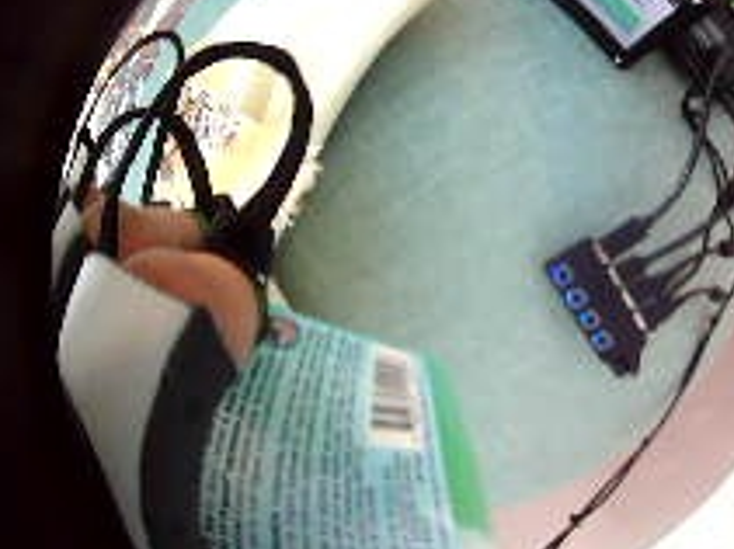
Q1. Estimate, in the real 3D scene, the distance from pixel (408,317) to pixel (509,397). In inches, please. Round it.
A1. About 4 inches apart.

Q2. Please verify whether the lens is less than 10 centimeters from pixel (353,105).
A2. no

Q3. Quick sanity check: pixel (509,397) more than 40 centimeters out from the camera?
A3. no

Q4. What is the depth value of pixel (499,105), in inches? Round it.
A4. About 6 inches.

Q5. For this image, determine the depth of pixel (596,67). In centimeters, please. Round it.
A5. Close to 12 centimeters.

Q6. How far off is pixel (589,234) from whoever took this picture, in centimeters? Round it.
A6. About 15 centimeters.

